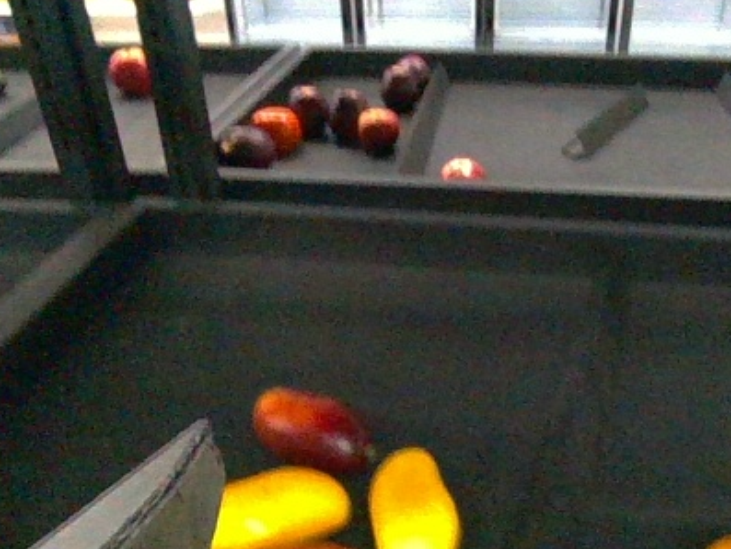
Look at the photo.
> What's the range from the camera to the surface at <398, 505> (mm)?
roughly 553 mm
> Can you tell me which is farther away, the surface at <203, 457> or the surface at <440, 487>?
the surface at <440, 487>
> From the camera, how far is the surface at <418, 494> (mm)?
roughly 561 mm
> Estimate depth: the surface at <194, 494>. (in mm)
roughly 92 mm
> Checking: how far is the surface at <352, 481> from my camera right now (mm)?
roughly 636 mm
> The surface at <512, 448> — depth (mm)?
roughly 670 mm
> Could you work out the distance between the surface at <418, 494> and the surface at <203, 457> (mm)?
roughly 493 mm
> Distance of the surface at <440, 487> relative to the surface at <398, 505> (mm)?
roughly 43 mm
